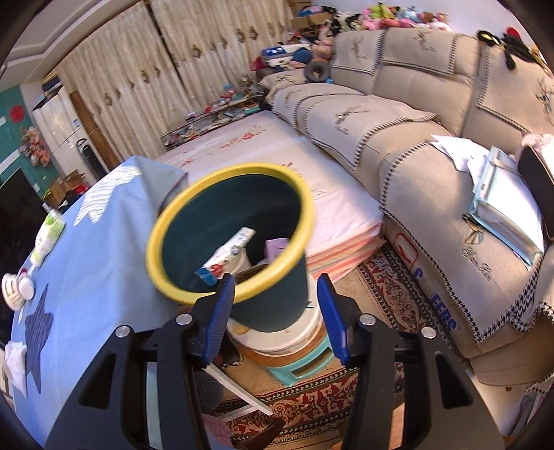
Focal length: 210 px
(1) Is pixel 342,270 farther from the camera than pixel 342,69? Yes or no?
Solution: No.
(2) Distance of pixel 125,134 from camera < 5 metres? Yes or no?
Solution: Yes.
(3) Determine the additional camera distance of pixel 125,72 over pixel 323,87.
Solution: 0.26 metres.
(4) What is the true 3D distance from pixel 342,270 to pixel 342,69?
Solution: 1.61 metres.
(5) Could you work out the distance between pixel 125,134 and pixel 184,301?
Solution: 2.93 metres.
